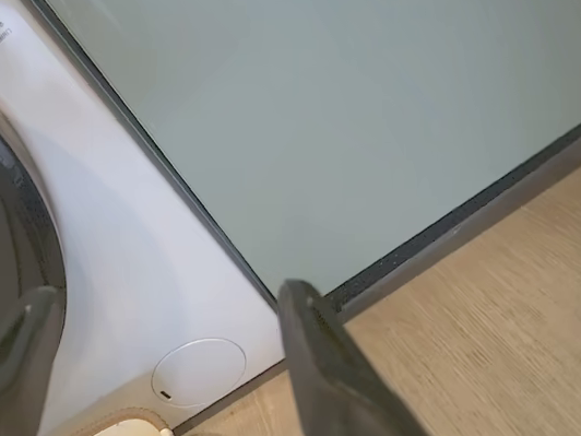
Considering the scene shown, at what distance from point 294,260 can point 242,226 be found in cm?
7.6

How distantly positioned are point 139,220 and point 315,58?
7.79 inches

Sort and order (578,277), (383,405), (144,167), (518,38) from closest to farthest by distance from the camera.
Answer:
(383,405) → (144,167) → (518,38) → (578,277)

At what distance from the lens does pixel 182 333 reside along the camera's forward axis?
0.546 meters

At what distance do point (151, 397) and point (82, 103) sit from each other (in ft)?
1.144

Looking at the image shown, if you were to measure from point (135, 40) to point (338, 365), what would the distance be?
0.348 meters

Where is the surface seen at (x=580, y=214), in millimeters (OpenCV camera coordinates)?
(310, -3, 659)

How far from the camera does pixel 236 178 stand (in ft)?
1.551

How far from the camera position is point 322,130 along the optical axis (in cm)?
48.7

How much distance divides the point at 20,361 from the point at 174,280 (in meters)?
0.435

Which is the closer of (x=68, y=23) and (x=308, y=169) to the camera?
(x=68, y=23)

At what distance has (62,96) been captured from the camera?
0.371 m

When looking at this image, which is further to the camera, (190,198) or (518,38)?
(518,38)

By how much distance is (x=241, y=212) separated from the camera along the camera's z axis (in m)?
0.494

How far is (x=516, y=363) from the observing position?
0.568 metres

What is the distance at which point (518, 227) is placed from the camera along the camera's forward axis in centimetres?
67.8

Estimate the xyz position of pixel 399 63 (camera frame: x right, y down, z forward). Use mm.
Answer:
(89, -131, 488)

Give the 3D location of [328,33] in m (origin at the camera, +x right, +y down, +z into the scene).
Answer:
(0.028, -0.146, 0.443)

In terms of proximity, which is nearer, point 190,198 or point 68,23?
point 68,23

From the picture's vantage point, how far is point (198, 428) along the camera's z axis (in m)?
0.646

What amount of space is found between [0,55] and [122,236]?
18.2cm

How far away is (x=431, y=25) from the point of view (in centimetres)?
48.3

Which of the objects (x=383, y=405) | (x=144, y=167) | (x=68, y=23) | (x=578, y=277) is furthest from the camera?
(x=578, y=277)
